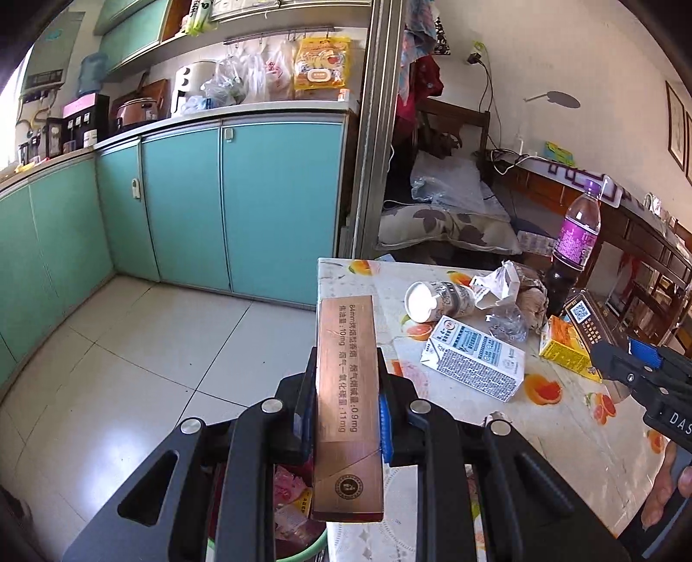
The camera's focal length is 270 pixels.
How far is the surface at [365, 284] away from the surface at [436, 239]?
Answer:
46 centimeters
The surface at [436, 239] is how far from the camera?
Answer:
76 centimeters
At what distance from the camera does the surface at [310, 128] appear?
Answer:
68 centimeters
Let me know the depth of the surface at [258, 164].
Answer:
75 centimeters
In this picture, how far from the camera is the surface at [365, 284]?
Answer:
40 centimeters
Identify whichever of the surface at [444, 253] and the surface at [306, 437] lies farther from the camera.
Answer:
the surface at [444, 253]
